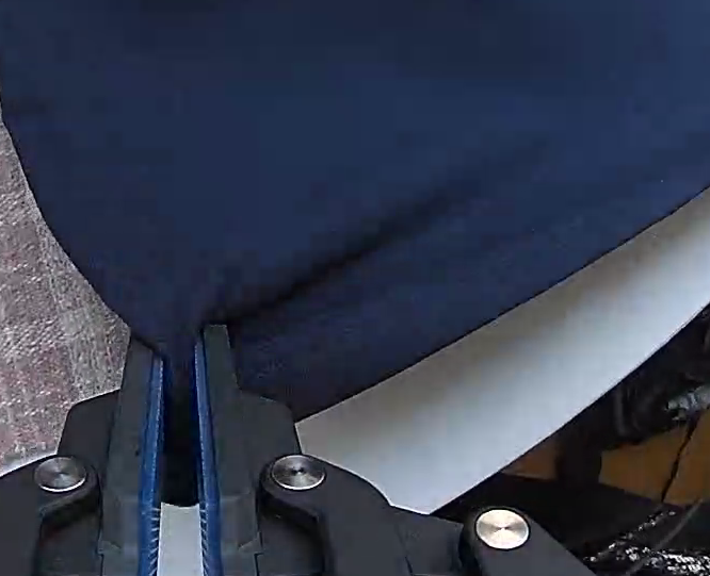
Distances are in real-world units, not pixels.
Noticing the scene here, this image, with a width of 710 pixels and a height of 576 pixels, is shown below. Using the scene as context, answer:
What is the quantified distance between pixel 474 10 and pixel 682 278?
188 mm

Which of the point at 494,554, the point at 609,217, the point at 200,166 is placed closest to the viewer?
the point at 494,554

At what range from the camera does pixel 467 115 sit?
0.602 ft

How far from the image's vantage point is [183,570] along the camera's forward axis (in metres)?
0.192

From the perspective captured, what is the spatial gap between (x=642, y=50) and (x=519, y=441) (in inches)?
5.95

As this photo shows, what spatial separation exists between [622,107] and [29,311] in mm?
205

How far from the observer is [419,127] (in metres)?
0.177

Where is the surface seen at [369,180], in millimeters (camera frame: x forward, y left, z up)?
(170, -4, 28)

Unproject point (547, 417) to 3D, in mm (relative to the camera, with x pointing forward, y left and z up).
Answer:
(249, -77, -52)

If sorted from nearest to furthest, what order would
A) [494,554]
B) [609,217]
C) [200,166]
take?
[494,554], [200,166], [609,217]

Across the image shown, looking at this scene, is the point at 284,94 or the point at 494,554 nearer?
the point at 494,554

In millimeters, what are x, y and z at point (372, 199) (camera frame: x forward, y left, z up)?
(169, -5, 23)

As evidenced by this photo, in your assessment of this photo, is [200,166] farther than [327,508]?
Yes

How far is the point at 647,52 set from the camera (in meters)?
0.224

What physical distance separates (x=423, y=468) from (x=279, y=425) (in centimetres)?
13.7

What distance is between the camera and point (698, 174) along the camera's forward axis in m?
0.232

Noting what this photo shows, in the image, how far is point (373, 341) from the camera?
163 millimetres

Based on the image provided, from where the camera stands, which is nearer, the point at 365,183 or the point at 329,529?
the point at 329,529

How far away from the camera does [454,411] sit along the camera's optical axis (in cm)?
23.0

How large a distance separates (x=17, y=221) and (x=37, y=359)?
0.132ft

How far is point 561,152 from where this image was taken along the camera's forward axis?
199mm

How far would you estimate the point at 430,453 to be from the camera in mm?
227
